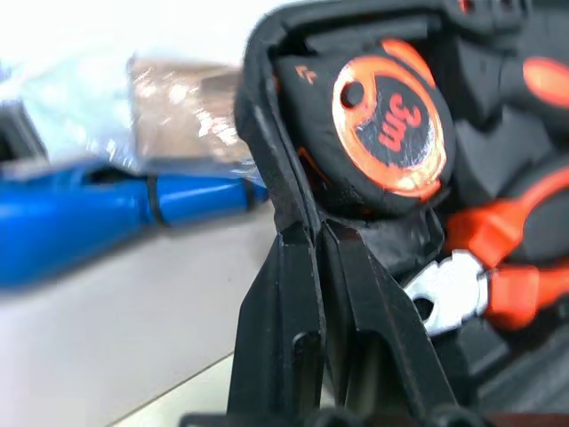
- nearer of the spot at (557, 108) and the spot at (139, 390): The spot at (557, 108)
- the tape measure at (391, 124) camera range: 10.3 cm
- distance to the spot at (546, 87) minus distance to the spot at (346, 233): 4.5 cm
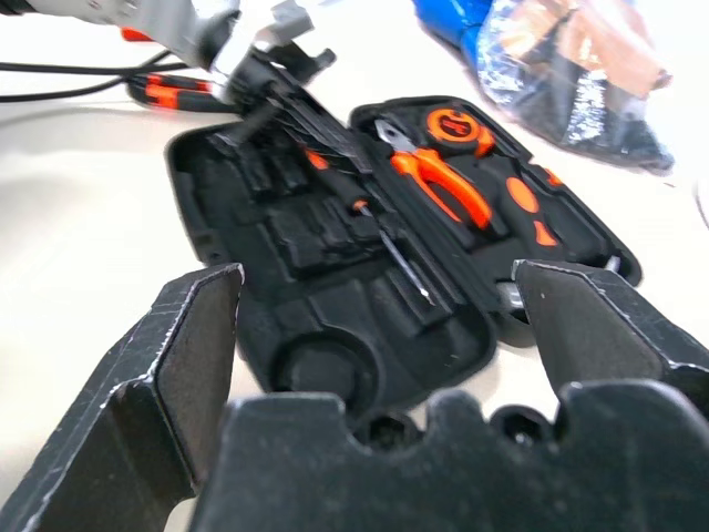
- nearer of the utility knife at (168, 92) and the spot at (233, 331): The spot at (233, 331)
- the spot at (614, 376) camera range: 6.7 cm
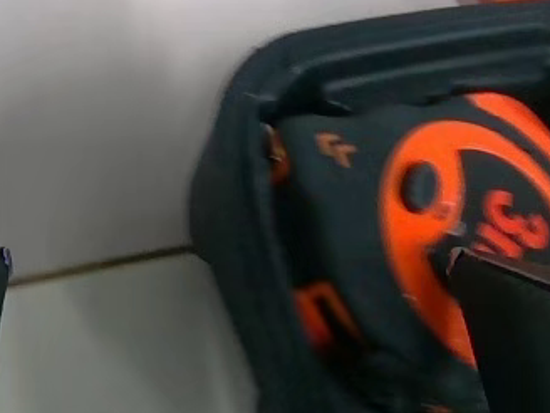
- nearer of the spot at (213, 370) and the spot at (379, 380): The spot at (379, 380)
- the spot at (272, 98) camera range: 11.5 cm
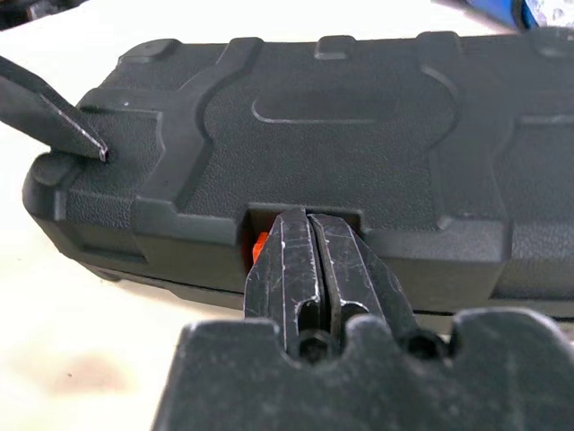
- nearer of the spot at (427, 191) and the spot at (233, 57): The spot at (427, 191)
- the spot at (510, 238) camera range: 9.5 cm
